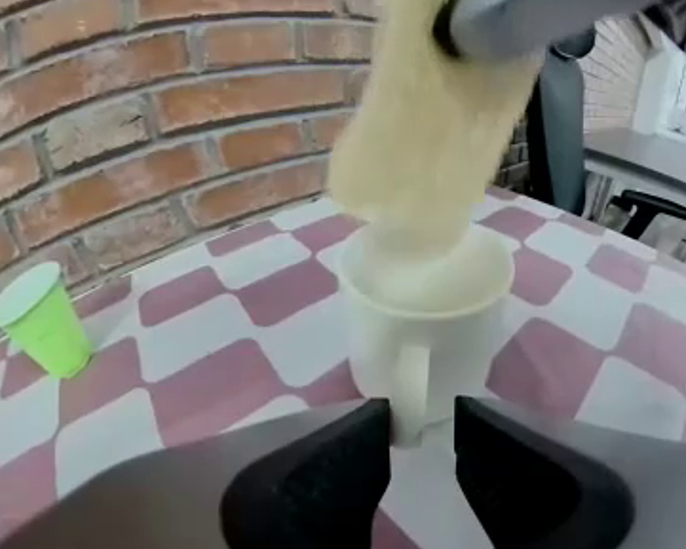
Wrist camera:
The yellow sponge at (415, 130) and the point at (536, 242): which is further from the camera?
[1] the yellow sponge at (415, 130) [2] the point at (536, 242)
2
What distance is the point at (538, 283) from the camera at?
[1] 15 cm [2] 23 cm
2
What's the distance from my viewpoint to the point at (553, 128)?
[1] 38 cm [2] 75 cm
1
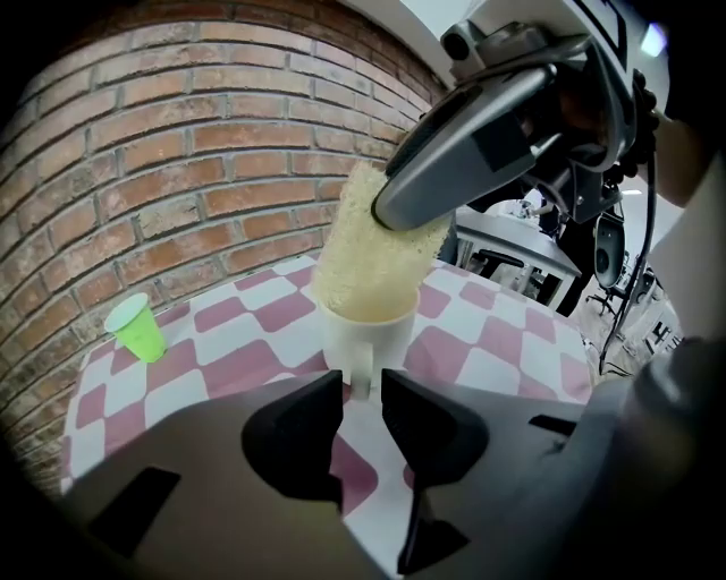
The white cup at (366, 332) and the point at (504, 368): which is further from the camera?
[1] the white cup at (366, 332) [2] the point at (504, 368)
2
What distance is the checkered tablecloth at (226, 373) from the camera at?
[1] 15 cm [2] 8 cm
1
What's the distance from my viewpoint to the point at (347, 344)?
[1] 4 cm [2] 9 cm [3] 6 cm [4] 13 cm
4
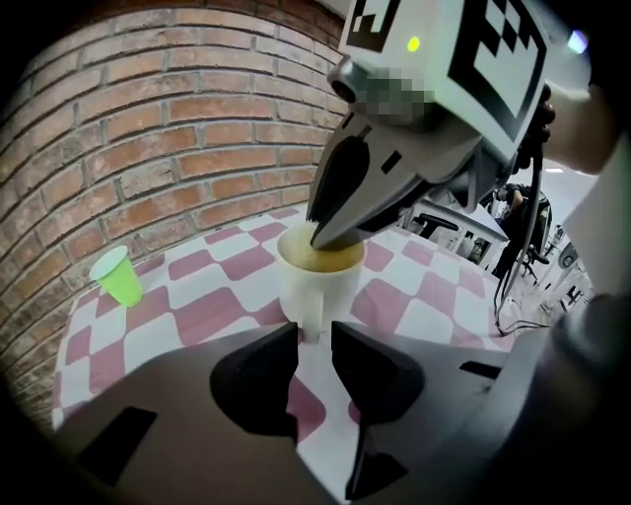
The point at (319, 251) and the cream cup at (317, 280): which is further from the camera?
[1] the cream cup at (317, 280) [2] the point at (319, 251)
2
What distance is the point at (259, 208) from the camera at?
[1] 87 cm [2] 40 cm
2
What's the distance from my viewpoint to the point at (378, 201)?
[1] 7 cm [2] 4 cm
1
